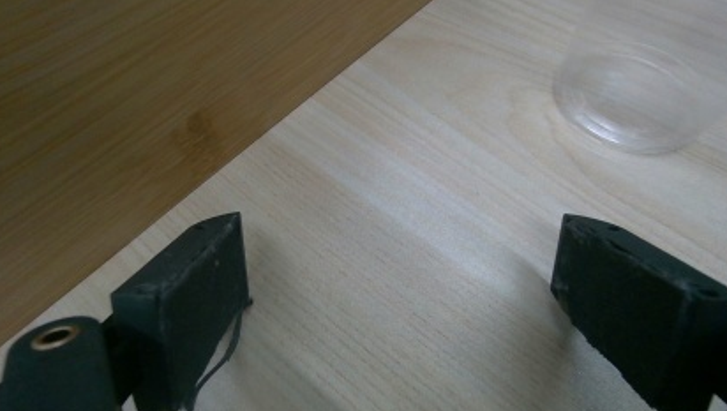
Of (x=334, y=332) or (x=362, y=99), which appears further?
(x=362, y=99)

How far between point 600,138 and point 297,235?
4.01 inches

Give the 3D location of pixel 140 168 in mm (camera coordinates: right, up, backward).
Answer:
(-56, 9, -96)

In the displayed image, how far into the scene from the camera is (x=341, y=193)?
0.378 feet

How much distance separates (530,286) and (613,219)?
35 mm

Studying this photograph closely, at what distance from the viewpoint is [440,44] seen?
0.487ft

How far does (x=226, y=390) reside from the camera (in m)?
0.09

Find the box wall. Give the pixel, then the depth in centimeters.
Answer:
(142, 103), 8.7 centimeters

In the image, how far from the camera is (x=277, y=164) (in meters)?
0.12

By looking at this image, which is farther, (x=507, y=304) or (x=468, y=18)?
(x=468, y=18)

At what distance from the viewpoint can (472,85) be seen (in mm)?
138

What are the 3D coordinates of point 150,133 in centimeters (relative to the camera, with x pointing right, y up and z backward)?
(-5.2, 1.8, -9.3)

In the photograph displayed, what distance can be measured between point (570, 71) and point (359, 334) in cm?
10.7

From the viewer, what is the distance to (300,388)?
89 millimetres

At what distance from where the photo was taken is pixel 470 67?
142 mm

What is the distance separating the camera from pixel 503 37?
0.15 metres

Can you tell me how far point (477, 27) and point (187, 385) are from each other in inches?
6.14

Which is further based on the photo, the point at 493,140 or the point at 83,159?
the point at 493,140

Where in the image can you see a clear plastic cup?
(630, 94)
